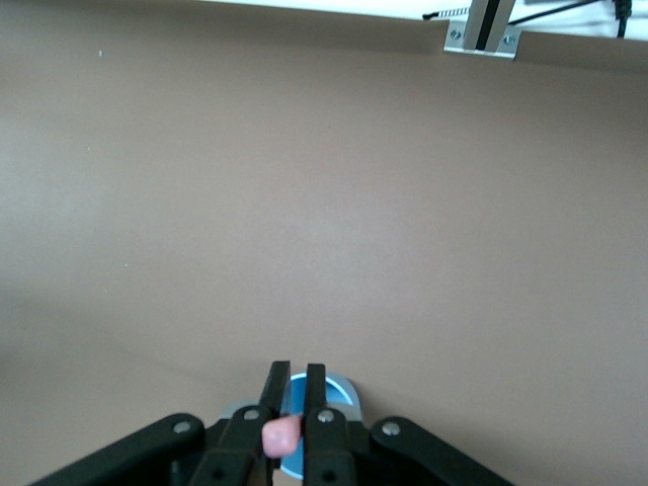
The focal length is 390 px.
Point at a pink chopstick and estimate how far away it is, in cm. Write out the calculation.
Location: (281, 436)
Edge pixels: (262, 436), (301, 436)
Size in the image = 301 − 262 = 39 px
Actual size ≈ 1.1 cm
Distance = focal length × actual size ÷ size in the image = 390 × 1.1 ÷ 39 = 11.0 cm
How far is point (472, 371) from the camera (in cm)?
38.6
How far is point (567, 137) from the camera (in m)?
0.41
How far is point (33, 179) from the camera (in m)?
0.53
